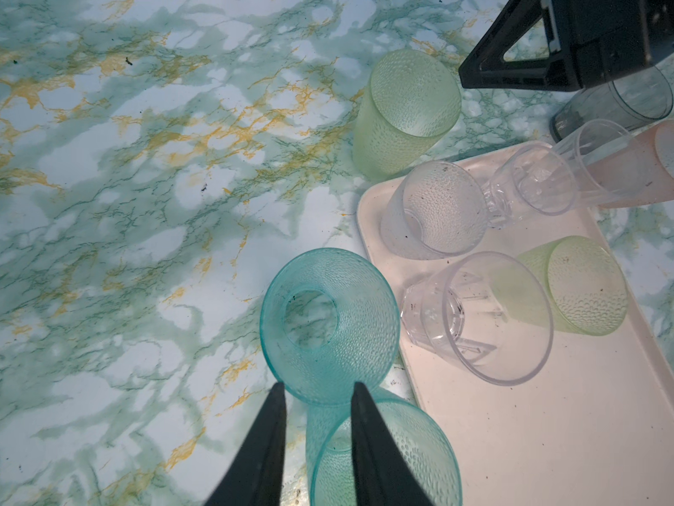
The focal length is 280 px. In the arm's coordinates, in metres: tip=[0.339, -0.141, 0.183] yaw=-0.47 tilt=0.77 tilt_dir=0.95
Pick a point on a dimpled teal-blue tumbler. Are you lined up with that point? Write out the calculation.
Dimpled teal-blue tumbler: at (329, 313)
Spot straight below the gripper: (287, 352)
Error right in the image ~ 0.040 m
Error up in the image ~ 0.032 m
Image right, in the arm's axes = (cos(yaw), sin(yaw)) = (cos(-0.47), sin(-0.47)) = (0.892, -0.453)
Image up, in the arm's axes = (-sin(yaw), cos(yaw)) = (0.453, 0.892)
Move = error right * image right + error up * image up = 0.040 * (0.892, -0.453) + 0.032 * (0.453, 0.892) = (0.050, 0.010) m
Target = tip + move = (0.339, -0.141) + (0.050, 0.010) = (0.389, -0.131) m
Length of the move = sqrt(0.050**2 + 0.010**2) = 0.051 m
Lined up (within 0.02 m)? 0.051 >= 0.02, so no
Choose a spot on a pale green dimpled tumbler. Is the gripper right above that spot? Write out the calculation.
Pale green dimpled tumbler: at (385, 150)
Spot straight below the gripper: (287, 352)
Error right in the image ~ 0.076 m
Error up in the image ~ 0.153 m
Image right, in the arm's axes = (cos(yaw), sin(yaw)) = (cos(-0.47), sin(-0.47)) = (0.892, -0.453)
Image up, in the arm's axes = (-sin(yaw), cos(yaw)) = (0.453, 0.892)
Move = error right * image right + error up * image up = 0.076 * (0.892, -0.453) + 0.153 * (0.453, 0.892) = (0.137, 0.102) m
Target = tip + move = (0.339, -0.141) + (0.137, 0.102) = (0.476, -0.039) m
Length of the move = sqrt(0.137**2 + 0.102**2) = 0.171 m
Lined up (within 0.02 m)? 0.171 >= 0.02, so no
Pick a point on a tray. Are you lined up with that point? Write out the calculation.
Tray: at (590, 434)
Spot straight below the gripper: (287, 352)
Error right in the image ~ 0.296 m
Error up in the image ~ -0.079 m
Image right, in the arm's axes = (cos(yaw), sin(yaw)) = (cos(-0.47), sin(-0.47)) = (0.892, -0.453)
Image up, in the arm's axes = (-sin(yaw), cos(yaw)) = (0.453, 0.892)
Move = error right * image right + error up * image up = 0.296 * (0.892, -0.453) + (-0.079) * (0.453, 0.892) = (0.228, -0.205) m
Target = tip + move = (0.339, -0.141) + (0.228, -0.205) = (0.567, -0.346) m
Length of the move = sqrt(0.228**2 + (-0.205)**2) = 0.307 m
Lined up (within 0.02 m)? 0.307 >= 0.02, so no
